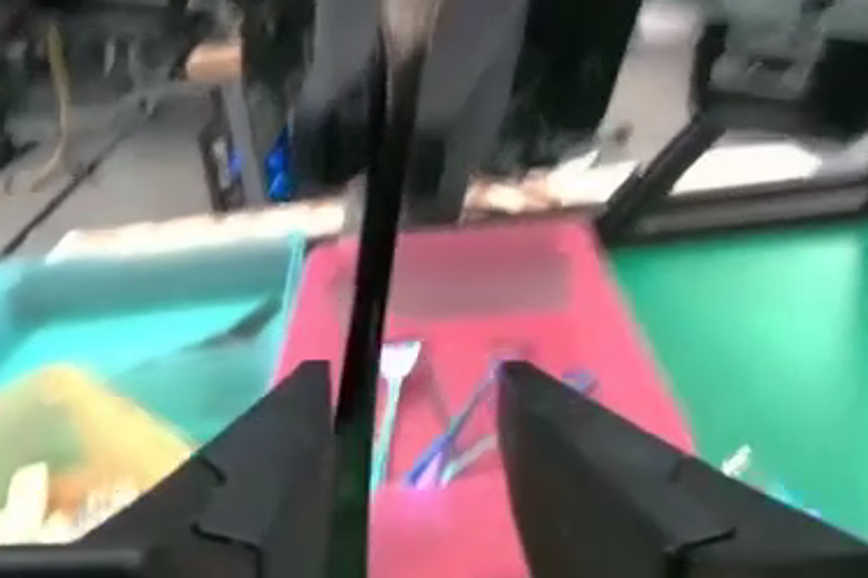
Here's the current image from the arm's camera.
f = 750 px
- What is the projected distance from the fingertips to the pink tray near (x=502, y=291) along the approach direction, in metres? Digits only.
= 0.393
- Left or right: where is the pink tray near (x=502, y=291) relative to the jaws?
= right
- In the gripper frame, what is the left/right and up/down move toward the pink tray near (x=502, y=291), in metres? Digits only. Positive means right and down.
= 0.097, 0.142
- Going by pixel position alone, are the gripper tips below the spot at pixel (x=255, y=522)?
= no
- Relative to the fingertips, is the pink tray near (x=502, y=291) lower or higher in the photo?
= higher
